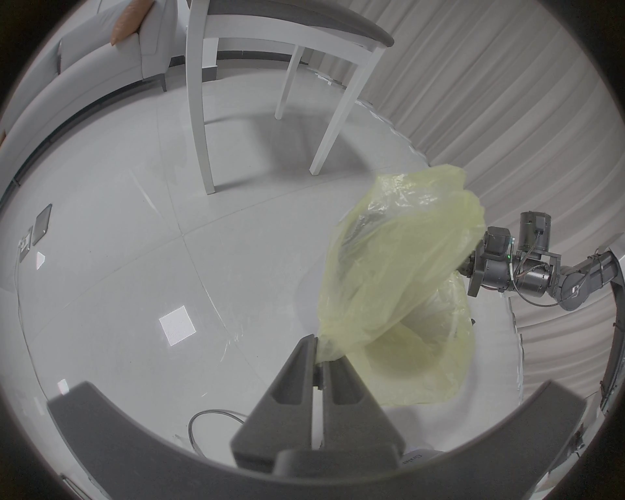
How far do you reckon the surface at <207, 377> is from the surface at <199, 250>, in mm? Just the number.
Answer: 270
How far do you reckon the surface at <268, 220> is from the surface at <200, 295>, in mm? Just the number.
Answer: 240
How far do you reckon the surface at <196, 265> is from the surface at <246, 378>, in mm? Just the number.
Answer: 259
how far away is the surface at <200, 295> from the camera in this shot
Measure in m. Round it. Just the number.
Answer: 0.31
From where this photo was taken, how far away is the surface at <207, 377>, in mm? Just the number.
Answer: 248
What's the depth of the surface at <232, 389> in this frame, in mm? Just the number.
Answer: 255
